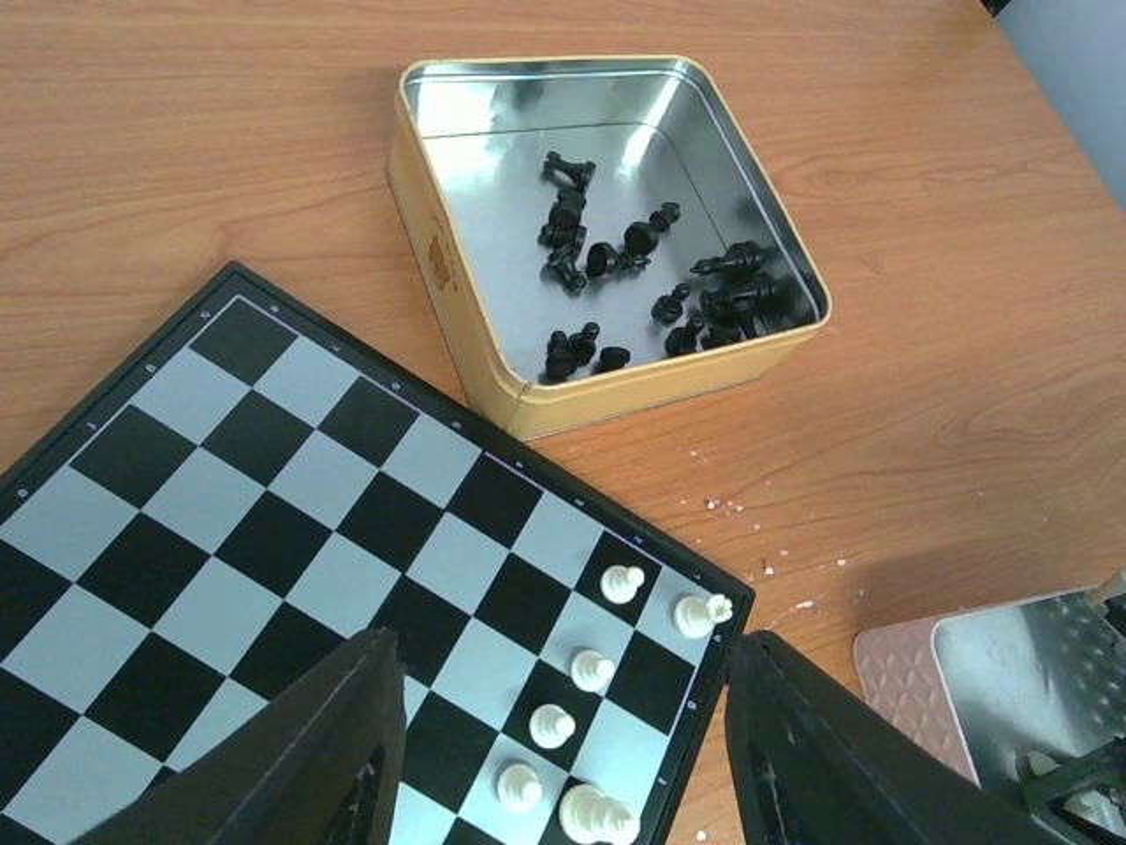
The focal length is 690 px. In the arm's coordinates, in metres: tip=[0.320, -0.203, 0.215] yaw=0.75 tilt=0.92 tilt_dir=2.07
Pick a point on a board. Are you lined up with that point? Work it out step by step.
Board: pixel (264, 493)
Spot straight below the gripper: (415, 722)
Offset right in the image ≈ -0.067 m
Offset up in the image ≈ 0.082 m
Image right, in the arm's axes = (cos(yaw), sin(yaw)) = (cos(0.75), sin(0.75)) = (0.732, 0.682)
Image up, in the arm's axes = (-sin(yaw), cos(yaw)) = (-0.682, 0.732)
Move = offset right * image right + offset up * image up = -0.067 * (0.732, 0.682) + 0.082 * (-0.682, 0.732) = (-0.105, 0.014) m
Target = tip + move = (0.320, -0.203) + (-0.105, 0.014) = (0.215, -0.189) m
Distance to move = sqrt((-0.105)^2 + 0.014^2) = 0.106 m
Lined up (within 0.02 m)? 0.106 >= 0.02, so no
